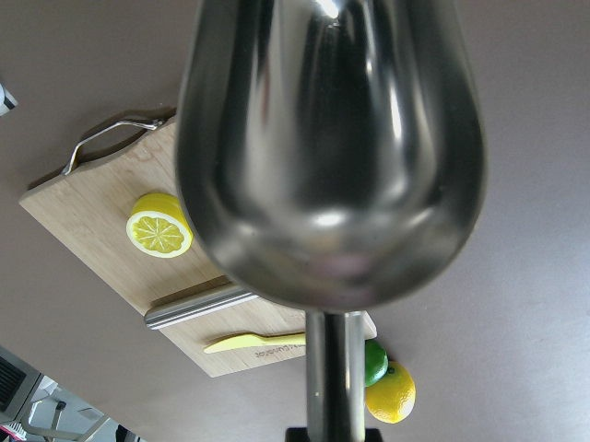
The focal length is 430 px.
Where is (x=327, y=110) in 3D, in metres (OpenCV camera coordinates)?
(0.009, -0.032, 0.126)

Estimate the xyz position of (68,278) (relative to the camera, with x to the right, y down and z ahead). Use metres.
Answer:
(-0.263, 0.068, 0.493)

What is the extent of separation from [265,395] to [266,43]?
0.595 m

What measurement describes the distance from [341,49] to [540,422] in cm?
70.7

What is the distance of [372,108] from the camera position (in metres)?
0.126

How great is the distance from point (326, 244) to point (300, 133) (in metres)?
0.033

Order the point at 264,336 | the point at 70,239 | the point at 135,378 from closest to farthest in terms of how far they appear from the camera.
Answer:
the point at 70,239, the point at 264,336, the point at 135,378

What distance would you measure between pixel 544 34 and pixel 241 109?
0.277 metres

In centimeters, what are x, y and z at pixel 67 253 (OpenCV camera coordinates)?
(-25.1, 3.7, 46.8)

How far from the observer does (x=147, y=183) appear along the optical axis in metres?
0.380

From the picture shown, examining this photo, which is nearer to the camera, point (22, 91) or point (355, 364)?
point (355, 364)

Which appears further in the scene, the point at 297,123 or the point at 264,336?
the point at 264,336

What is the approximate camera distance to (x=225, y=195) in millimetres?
124

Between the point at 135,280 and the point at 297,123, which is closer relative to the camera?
the point at 297,123

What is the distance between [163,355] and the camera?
581 mm

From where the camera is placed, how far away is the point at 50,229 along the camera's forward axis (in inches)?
16.60

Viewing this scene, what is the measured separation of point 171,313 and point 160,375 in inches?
8.02

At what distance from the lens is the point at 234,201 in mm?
124

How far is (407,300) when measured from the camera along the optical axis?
483 mm

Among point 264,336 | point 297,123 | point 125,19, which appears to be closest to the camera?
point 297,123

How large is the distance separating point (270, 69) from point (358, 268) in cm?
6.5

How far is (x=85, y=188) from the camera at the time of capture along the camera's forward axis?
0.388 meters

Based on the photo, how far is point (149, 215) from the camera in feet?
1.235
